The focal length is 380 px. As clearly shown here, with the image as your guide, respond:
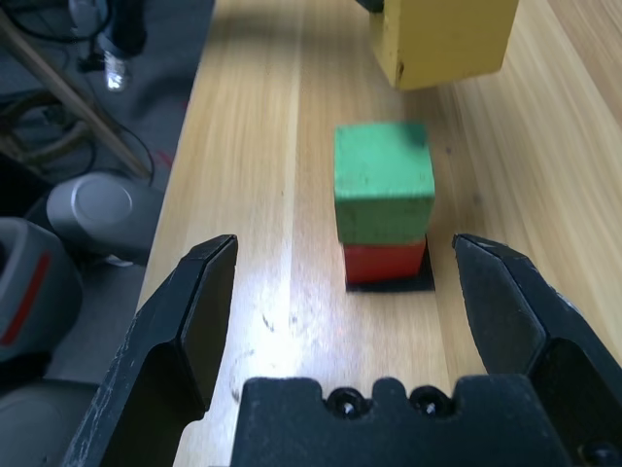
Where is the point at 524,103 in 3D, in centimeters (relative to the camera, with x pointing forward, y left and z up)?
(26.4, -15.1, 9.1)

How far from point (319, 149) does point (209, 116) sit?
0.095 metres

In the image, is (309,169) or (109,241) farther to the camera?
(109,241)

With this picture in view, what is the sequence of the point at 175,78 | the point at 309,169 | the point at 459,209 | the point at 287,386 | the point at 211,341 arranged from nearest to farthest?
the point at 287,386 < the point at 211,341 < the point at 459,209 < the point at 309,169 < the point at 175,78

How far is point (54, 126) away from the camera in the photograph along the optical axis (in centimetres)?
145.2

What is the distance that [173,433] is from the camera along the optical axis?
8.2cm

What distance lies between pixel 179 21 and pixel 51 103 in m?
0.734

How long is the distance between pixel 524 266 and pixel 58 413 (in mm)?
372

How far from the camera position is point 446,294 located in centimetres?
19.9

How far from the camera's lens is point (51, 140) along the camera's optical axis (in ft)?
4.632

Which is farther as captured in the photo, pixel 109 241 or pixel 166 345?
pixel 109 241

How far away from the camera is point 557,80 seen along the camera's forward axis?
0.273 metres

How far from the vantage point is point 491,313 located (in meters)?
0.099

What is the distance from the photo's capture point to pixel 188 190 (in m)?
0.258

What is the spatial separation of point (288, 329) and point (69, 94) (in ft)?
3.836

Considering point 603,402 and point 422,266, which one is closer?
point 603,402

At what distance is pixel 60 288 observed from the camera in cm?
37.8

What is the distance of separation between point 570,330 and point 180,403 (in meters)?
0.084

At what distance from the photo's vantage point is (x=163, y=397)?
0.257 feet

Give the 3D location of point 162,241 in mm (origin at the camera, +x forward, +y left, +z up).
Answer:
(239, 89, -4)

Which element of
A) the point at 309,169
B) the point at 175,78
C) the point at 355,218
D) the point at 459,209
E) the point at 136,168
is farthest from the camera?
the point at 175,78

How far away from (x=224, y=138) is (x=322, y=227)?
0.353 feet

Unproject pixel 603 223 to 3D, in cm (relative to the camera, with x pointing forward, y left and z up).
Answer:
(20.9, -16.3, 0.6)
